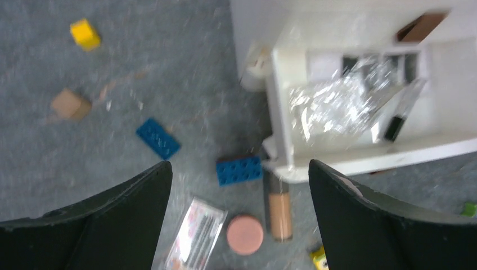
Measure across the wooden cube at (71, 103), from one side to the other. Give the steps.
Actual span: about 3.6 cm
Edge pixels: (63, 117), (77, 95)
Apparent span = sqrt((77 - 63)^2 + (117 - 95)^2) = 26 px
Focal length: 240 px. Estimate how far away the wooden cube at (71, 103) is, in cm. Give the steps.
Depth = focal length * actual span / apparent span = 240 * 3.6 / 26 = 33.2 cm
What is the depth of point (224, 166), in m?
0.338
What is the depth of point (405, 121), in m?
0.322
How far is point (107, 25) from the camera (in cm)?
37.5
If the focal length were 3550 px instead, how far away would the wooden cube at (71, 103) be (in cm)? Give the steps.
Depth = focal length * actual span / apparent span = 3550 * 3.6 / 26 = 491.5 cm
